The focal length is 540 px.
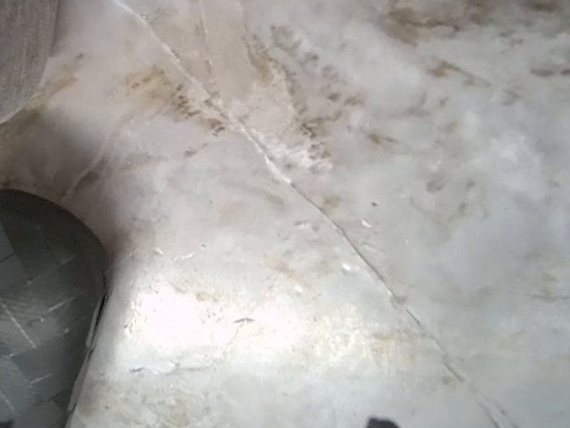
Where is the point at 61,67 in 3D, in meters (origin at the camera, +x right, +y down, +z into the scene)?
(-0.075, -0.045, 0.169)

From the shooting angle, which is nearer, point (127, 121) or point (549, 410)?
point (127, 121)

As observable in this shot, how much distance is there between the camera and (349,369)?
19.8 centimetres

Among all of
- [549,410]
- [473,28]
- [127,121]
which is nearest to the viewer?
[473,28]

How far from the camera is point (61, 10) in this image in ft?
0.532

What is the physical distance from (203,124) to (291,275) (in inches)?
2.16

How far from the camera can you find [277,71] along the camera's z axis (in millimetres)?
163

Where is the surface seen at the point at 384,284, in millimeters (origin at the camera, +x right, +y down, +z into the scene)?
(29, 20, 185)

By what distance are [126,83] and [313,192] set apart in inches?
2.69

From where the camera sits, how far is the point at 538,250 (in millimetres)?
175

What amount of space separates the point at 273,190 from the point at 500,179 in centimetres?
6.5

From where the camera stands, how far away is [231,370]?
204 millimetres

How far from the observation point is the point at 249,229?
183 mm

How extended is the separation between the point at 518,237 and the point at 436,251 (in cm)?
2.2

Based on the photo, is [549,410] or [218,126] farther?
[549,410]

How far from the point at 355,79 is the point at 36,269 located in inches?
4.33

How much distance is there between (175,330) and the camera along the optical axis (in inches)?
7.93

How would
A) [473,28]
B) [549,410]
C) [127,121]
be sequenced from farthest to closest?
[549,410] → [127,121] → [473,28]

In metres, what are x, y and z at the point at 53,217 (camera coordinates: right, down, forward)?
(-0.074, 0.001, 0.165)

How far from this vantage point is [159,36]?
16.3cm

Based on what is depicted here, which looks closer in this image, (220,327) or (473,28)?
(473,28)

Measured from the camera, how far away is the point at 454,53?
157mm

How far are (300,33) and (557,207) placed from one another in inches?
3.35
